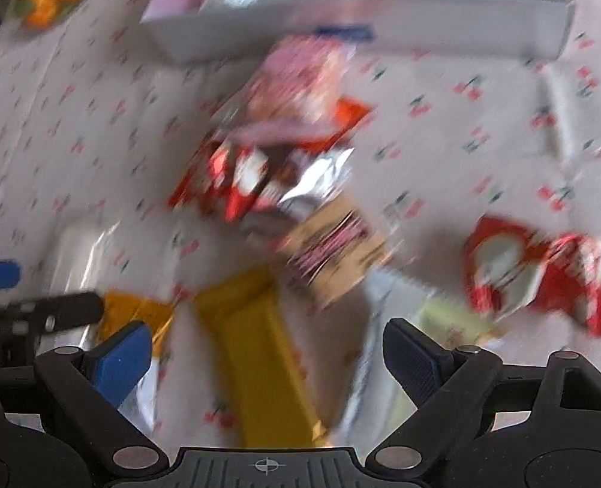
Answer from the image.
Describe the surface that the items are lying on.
A white cloth with a cherry print
The point at (358, 14) to the pink wafer pack at (303, 74), how far? Measure in centimeters. Reply in plain English.
The distance of the point at (358, 14) from the pink wafer pack at (303, 74) is about 5.8 centimeters.
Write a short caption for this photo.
Wrapped snacks beneath a robot gripper
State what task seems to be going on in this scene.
A gripper seems to be about to pick up wrapped snacks from a table.
